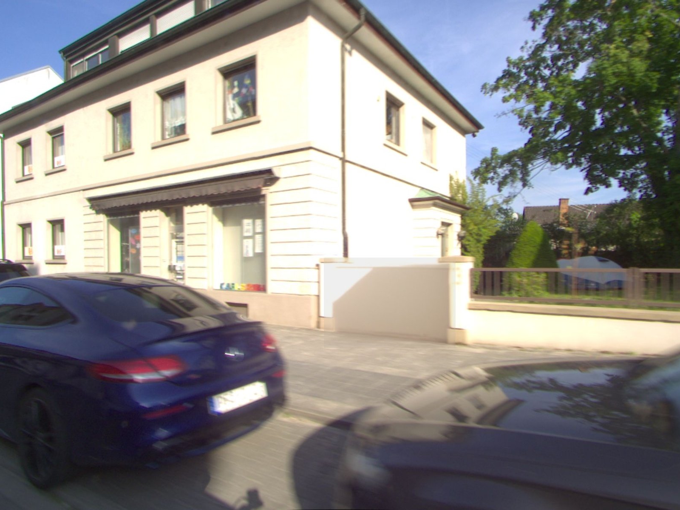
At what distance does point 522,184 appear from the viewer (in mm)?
21660

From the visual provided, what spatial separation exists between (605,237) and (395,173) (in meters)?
18.6

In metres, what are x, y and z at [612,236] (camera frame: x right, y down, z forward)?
(13.44, -0.87, 20.62)

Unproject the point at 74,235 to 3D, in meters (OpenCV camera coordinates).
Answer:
(-9.20, -0.66, 14.45)

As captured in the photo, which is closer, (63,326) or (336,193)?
(63,326)

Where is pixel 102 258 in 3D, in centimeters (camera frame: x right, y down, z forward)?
(-774, 10, 1356)

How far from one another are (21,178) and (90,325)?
1814cm

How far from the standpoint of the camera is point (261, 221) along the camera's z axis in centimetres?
1032

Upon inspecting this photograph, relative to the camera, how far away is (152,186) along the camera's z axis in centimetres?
1161

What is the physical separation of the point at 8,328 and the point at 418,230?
11267 mm

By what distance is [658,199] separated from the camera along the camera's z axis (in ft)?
50.9

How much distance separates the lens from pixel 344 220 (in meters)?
9.78

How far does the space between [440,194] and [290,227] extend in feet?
25.8

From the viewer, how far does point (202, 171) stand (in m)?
10.8

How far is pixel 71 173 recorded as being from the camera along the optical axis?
14.7 metres

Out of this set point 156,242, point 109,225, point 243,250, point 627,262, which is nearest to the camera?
point 243,250

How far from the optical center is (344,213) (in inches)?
385

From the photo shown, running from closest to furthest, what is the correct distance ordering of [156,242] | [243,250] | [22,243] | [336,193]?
[336,193] → [243,250] → [156,242] → [22,243]

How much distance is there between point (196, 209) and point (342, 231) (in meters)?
4.01

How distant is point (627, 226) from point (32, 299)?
24.4 meters

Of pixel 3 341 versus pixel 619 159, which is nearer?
pixel 3 341

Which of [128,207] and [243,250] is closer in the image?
[243,250]

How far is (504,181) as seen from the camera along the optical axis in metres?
18.3
